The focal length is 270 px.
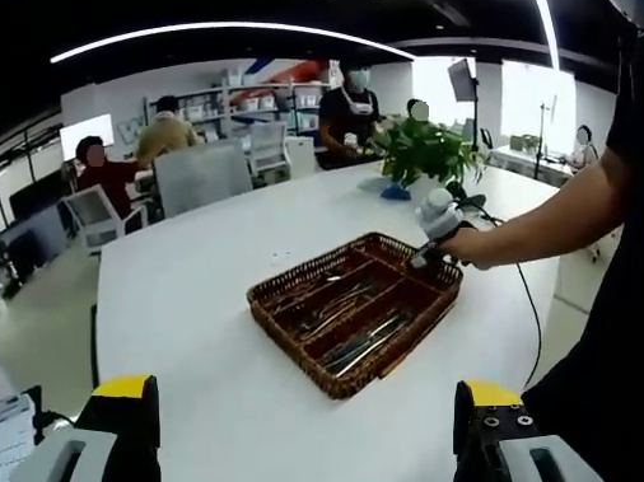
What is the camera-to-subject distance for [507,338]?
370mm

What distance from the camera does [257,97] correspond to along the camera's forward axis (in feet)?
13.612

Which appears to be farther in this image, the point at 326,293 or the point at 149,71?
the point at 149,71

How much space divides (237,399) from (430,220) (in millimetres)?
413

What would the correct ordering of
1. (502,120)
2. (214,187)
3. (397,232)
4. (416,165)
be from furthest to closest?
(502,120) → (214,187) → (416,165) → (397,232)

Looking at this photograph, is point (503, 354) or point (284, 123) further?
point (284, 123)

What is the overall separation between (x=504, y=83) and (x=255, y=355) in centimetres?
548.0

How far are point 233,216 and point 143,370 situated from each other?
1.955ft

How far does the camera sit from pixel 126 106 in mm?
3187

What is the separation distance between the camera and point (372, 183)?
112.3cm

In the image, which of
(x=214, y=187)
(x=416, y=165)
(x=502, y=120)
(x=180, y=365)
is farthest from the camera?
(x=502, y=120)

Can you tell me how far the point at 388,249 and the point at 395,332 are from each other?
0.253m

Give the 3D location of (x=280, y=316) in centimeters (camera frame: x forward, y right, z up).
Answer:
(42.0, -6.7, -12.2)

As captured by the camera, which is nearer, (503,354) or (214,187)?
(503,354)

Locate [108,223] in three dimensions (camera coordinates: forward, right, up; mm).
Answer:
(1604, -1657, 156)

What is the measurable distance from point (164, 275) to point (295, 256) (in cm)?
31.7

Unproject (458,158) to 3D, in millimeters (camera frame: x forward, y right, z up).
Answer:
(769, 450, 272)

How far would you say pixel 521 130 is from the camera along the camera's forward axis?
3465 millimetres

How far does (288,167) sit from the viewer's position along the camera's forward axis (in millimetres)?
3036

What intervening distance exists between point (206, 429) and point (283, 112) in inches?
192.93

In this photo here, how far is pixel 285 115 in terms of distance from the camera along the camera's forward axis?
4.375m

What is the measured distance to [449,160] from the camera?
0.782 metres

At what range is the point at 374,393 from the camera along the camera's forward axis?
0.318 metres
